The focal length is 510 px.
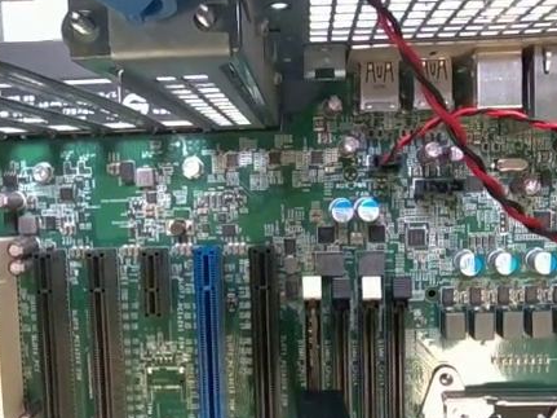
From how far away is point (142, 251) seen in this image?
187 mm

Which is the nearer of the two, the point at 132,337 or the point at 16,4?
the point at 16,4

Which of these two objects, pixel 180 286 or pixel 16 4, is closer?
pixel 16 4

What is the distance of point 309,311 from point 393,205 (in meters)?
0.050

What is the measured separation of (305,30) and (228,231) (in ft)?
0.273

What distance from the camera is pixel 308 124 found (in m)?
0.191

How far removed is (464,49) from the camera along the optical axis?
0.159 metres

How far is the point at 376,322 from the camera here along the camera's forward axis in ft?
0.625

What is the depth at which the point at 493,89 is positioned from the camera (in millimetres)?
159

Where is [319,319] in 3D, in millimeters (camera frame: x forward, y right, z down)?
(192, 16, 42)

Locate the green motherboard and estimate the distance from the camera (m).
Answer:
[255, 234], 0.194 m

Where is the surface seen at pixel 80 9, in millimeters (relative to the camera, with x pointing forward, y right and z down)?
(81, -32, -32)

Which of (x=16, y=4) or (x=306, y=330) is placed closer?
(x=16, y=4)

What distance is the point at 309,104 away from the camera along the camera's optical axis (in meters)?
0.190

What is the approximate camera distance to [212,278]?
0.614ft

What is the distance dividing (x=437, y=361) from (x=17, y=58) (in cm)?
17.1

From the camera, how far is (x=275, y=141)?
19.2 cm

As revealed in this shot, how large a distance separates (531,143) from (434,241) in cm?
5.1
